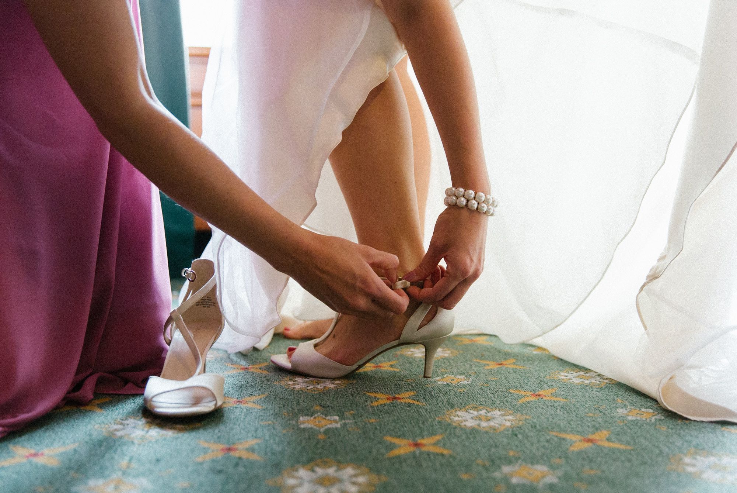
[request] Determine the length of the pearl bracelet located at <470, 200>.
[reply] approximately 6.6 centimeters
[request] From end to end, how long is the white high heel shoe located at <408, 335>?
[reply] approximately 25.1 centimeters
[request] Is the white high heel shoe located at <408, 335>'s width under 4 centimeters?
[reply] no
